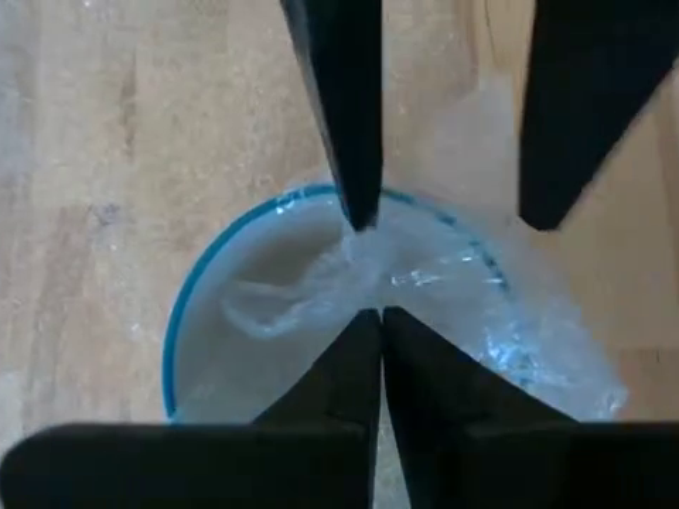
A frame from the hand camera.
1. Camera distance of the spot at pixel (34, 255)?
approximately 20.9 cm
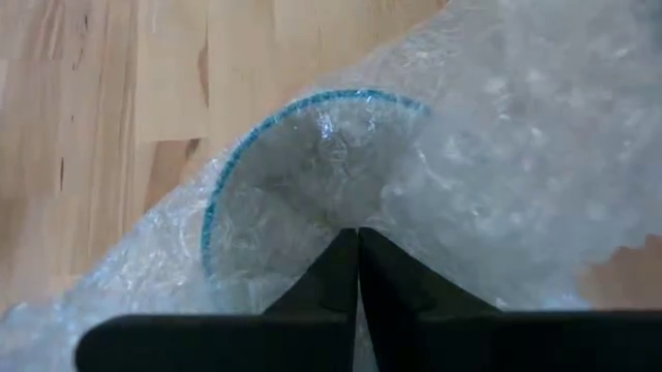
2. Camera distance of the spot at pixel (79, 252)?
approximately 18.5 cm
